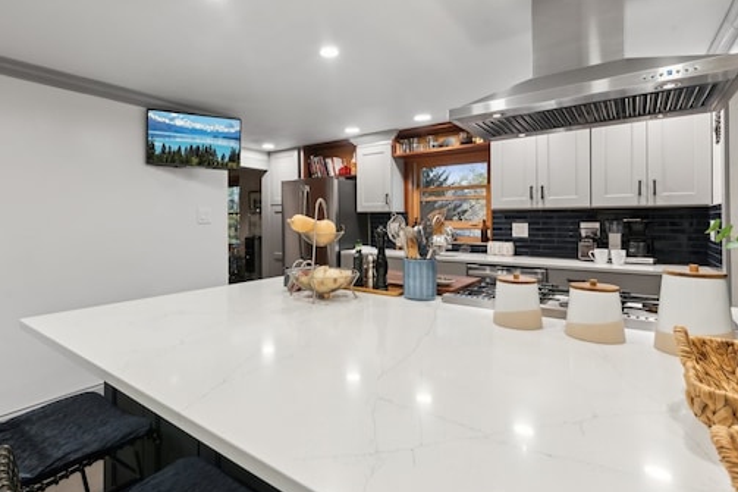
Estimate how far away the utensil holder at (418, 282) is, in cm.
170.0
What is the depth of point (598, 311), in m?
1.137
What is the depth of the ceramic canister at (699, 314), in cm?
98.9
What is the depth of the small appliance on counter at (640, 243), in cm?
336.9
